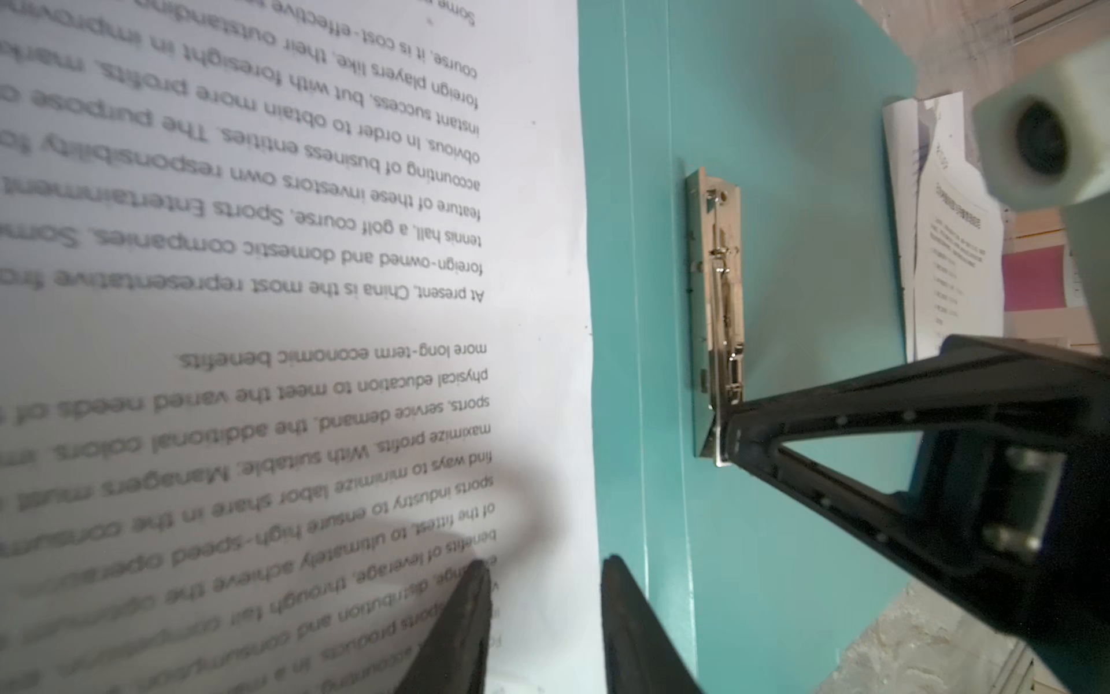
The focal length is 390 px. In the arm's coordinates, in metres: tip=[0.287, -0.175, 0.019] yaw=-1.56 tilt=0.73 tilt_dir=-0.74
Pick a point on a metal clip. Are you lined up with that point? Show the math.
Metal clip: at (711, 194)
Where the gripper would land, going straight down: (518, 565)
Gap right in the picture: about 0.073 m
Gap up in the picture: about 0.108 m
Picture right, in the arm's axes = (cos(yaw), sin(yaw)) = (cos(-1.56), sin(-1.56)) = (0.011, -1.000)
Picture up, in the arm's axes = (-sin(yaw), cos(yaw)) = (1.000, 0.011)
Move = gap right * picture right + gap up * picture up = 0.073 * (0.011, -1.000) + 0.108 * (1.000, 0.011) = (0.109, -0.072) m
Target = tip + move = (0.287, -0.175) + (0.109, -0.072) = (0.396, -0.247) m
Distance to move = sqrt(0.109^2 + (-0.072)^2) = 0.131 m
Lined up (within 0.02 m)? 0.131 >= 0.02, so no
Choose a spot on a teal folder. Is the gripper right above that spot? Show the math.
Teal folder: at (749, 90)
Where the gripper would land, going straight down: (518, 565)
Gap right in the picture: about 0.104 m
Gap up in the picture: about 0.156 m
Picture right, in the arm's axes = (cos(yaw), sin(yaw)) = (cos(-1.56), sin(-1.56)) = (0.011, -1.000)
Picture up, in the arm's axes = (-sin(yaw), cos(yaw)) = (1.000, 0.011)
Move = gap right * picture right + gap up * picture up = 0.104 * (0.011, -1.000) + 0.156 * (1.000, 0.011) = (0.157, -0.102) m
Target = tip + move = (0.287, -0.175) + (0.157, -0.102) = (0.444, -0.277) m
Distance to move = sqrt(0.157^2 + (-0.102)^2) = 0.187 m
Lined up (within 0.02 m)? 0.187 >= 0.02, so no
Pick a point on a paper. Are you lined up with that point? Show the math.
Paper: at (295, 290)
Where the gripper would land, going straight down: (518, 565)
Gap right in the picture: about -0.051 m
Gap up in the picture: about 0.064 m
Picture right, in the arm's axes = (cos(yaw), sin(yaw)) = (cos(-1.56), sin(-1.56)) = (0.011, -1.000)
Picture up, in the arm's axes = (-sin(yaw), cos(yaw)) = (1.000, 0.011)
Move = gap right * picture right + gap up * picture up = -0.051 * (0.011, -1.000) + 0.064 * (1.000, 0.011) = (0.063, 0.052) m
Target = tip + move = (0.287, -0.175) + (0.063, 0.052) = (0.350, -0.123) m
Distance to move = sqrt(0.063^2 + 0.052^2) = 0.082 m
Lined up (within 0.02 m)? 0.082 >= 0.02, so no
